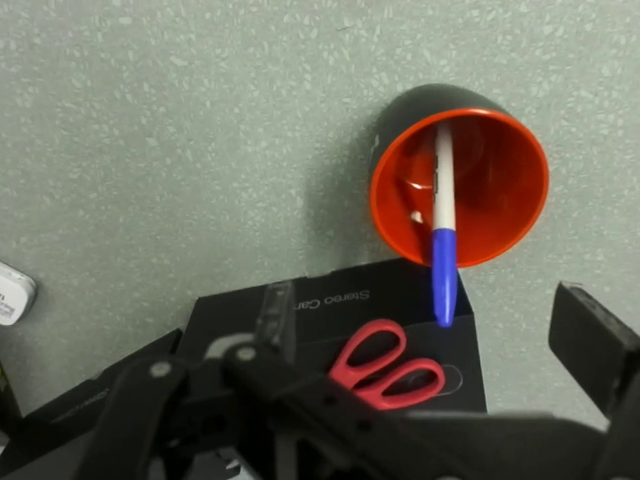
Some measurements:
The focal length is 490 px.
<question>If you measured from the camera, how much farther would point <65, 275> be than point <613, 433>? Measure in mm. A rough figure will do. Just the number.</question>
<answer>317</answer>
<question>If you measured from the camera, how much farther would point <446, 152> be than point <169, 438>? Measure in mm. A rough figure will do. Just the number.</question>
<answer>181</answer>
<question>Please tell me the depth of point <102, 247> as seen from the camera. Measure in mm. A rough figure will do. Just the number.</question>
<answer>381</answer>
<question>Which is nearer in depth, point <70, 405> or point <105, 143>?</question>
<answer>point <105, 143></answer>
<question>What is the Euclidean distance between point <613, 433> and point <102, 247>? Measure in mm. A rough figure will do. Just the number.</question>
<answer>372</answer>
